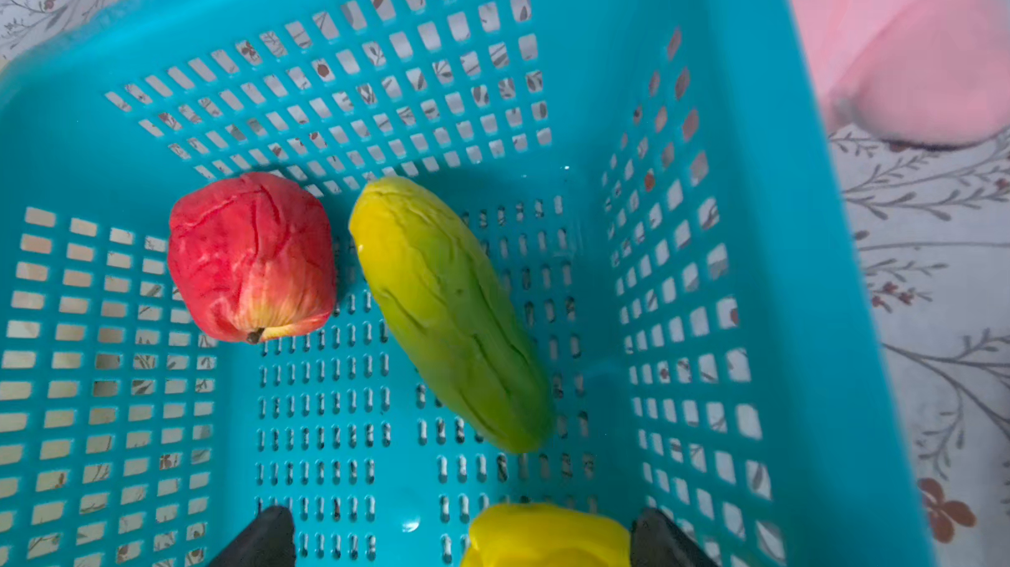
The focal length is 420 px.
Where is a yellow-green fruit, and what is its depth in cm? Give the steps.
Position in the image: (450, 315)
Endpoints: (376, 181), (525, 451)
Size in the image = sqrt((525 - 376)**2 + (451 - 181)**2) = 308 px
Real size ~ 11.1 cm
Depth = focal length * real size / size in the image = 420 * 11.1 / 308 = 15.1 cm
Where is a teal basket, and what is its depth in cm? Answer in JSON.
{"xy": [574, 76], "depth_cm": 15.1}
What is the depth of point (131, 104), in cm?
17.0
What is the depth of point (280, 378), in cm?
22.3
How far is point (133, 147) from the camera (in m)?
0.187
